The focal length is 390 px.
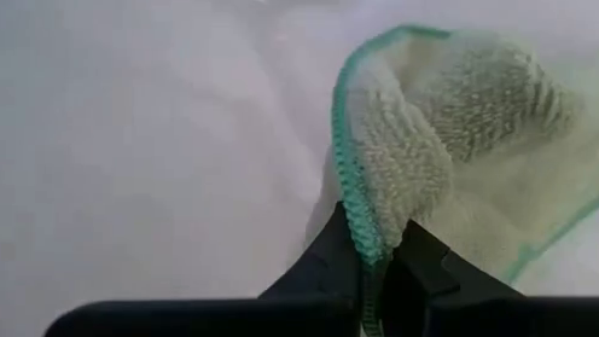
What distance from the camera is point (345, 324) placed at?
1.44 inches

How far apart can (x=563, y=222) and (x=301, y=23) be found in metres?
0.238

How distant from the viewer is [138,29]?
32.5cm

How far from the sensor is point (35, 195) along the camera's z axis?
353mm

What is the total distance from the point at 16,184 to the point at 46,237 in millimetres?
55

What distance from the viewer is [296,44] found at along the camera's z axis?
29.8 centimetres

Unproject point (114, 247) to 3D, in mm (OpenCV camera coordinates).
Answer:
(-153, 65, 339)

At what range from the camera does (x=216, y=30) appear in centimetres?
31.1

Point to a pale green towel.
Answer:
(469,150)

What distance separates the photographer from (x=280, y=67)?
0.989 feet

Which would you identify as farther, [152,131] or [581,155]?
[152,131]

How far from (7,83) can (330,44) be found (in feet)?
0.943

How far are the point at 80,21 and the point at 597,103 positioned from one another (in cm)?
39.9

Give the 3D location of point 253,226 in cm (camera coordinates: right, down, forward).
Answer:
(-3.6, 4.5, 31.2)

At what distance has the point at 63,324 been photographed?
38mm

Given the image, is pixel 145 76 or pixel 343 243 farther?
pixel 145 76

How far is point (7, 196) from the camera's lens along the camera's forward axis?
36.0 cm

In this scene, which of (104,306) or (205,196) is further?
(205,196)
